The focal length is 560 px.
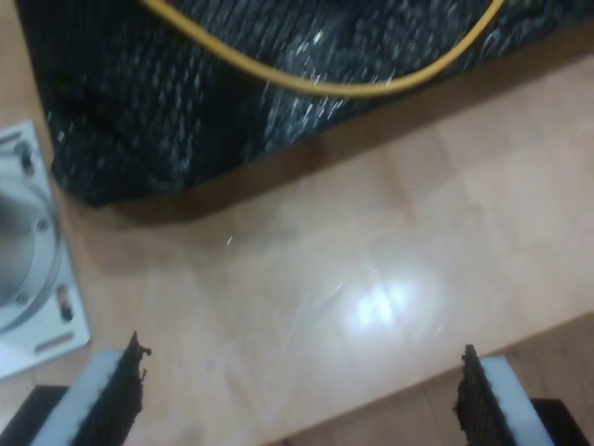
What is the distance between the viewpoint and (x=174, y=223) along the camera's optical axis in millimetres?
443

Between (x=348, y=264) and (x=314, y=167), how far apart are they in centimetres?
8.0

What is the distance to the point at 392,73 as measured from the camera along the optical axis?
37.0 cm

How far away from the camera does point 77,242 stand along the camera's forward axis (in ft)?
1.453

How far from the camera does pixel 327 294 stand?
428mm

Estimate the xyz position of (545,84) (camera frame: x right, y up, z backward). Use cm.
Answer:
(18.2, 10.3, -42.9)

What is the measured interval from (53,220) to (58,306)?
65mm

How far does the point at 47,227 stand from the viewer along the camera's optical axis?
1.402ft

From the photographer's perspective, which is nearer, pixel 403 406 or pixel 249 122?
pixel 249 122

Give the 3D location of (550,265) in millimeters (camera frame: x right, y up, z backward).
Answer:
(183, -33, -422)

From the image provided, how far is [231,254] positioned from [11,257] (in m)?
0.153

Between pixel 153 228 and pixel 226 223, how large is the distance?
0.190 feet

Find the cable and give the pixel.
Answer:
[325, 85]

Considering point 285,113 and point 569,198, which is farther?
point 569,198

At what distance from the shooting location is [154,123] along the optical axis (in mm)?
378

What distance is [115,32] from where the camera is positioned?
1.268ft

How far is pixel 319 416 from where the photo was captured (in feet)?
1.345
